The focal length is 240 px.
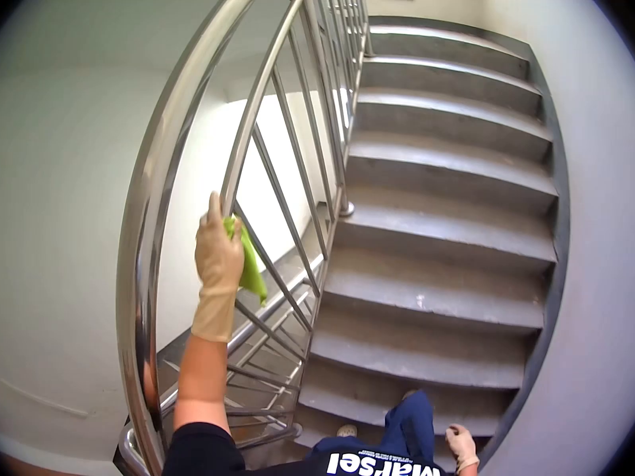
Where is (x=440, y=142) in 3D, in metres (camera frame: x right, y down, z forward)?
(0.642, -0.493, 1.083)

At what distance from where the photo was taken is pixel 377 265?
104.4 centimetres

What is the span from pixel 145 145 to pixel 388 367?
3.733ft

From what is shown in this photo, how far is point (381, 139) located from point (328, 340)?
103.8 centimetres

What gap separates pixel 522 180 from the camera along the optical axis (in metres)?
0.803

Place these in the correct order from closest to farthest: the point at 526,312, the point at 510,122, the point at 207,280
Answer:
the point at 207,280 → the point at 526,312 → the point at 510,122

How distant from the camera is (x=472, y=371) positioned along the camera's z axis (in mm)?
810

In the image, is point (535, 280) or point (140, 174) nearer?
point (140, 174)

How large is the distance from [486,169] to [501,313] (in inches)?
25.33

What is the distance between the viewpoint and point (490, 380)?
74.3cm

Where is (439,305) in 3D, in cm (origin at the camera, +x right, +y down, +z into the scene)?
(52.5, 28.6, 92.0)

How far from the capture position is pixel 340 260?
1.111 meters

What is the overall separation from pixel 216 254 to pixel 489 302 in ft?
3.552

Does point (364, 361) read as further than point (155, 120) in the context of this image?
Yes

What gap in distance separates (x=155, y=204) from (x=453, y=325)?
1105 mm

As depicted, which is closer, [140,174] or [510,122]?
[140,174]

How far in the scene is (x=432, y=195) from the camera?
38.22 inches

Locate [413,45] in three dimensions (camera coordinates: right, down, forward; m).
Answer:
(0.627, -1.228, 1.098)

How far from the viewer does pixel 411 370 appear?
36.26 inches

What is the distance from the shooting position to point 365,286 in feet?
3.430

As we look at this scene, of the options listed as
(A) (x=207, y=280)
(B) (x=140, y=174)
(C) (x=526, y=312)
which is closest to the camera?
(B) (x=140, y=174)

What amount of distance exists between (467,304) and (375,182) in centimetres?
68.7

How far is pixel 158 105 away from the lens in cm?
22.2
